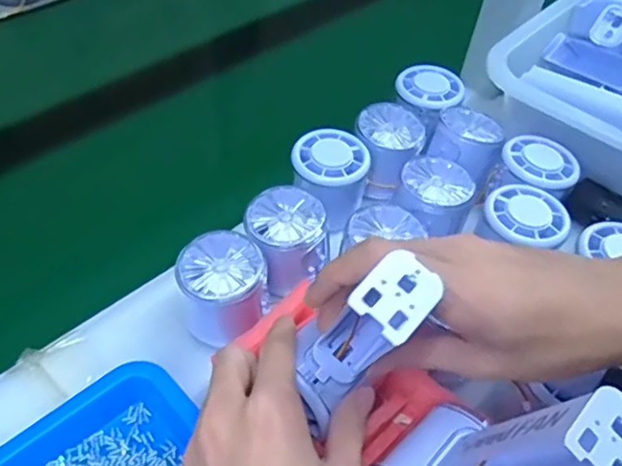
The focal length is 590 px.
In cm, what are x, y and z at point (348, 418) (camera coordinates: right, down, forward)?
(1.8, 9.2, 29.3)

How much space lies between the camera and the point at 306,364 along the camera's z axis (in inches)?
12.32

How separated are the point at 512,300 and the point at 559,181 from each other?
8.02 inches

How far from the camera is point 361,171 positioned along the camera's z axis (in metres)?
0.433

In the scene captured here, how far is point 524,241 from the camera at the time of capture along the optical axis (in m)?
0.402

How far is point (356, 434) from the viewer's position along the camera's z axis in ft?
0.947

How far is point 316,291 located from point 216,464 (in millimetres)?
87

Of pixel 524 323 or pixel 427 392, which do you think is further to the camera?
pixel 427 392

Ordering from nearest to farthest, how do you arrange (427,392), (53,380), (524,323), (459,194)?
(524,323) < (427,392) < (53,380) < (459,194)

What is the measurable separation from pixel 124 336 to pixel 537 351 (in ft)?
0.828

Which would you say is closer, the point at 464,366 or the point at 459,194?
the point at 464,366

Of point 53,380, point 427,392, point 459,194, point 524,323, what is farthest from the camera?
point 459,194

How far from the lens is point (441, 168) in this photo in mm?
443

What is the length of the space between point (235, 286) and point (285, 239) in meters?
0.050

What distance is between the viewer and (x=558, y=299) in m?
0.272

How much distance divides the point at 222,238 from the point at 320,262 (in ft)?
0.241

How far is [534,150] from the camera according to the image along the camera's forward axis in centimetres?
45.3

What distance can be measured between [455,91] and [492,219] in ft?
0.466

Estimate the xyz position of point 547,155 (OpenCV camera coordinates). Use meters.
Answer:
(0.177, -0.058, 0.452)

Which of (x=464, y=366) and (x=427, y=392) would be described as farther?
(x=427, y=392)

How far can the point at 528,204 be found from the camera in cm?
42.1

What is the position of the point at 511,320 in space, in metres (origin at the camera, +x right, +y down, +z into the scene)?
(0.088, 0.039, 0.266)

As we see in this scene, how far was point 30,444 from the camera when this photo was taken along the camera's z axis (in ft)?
1.095
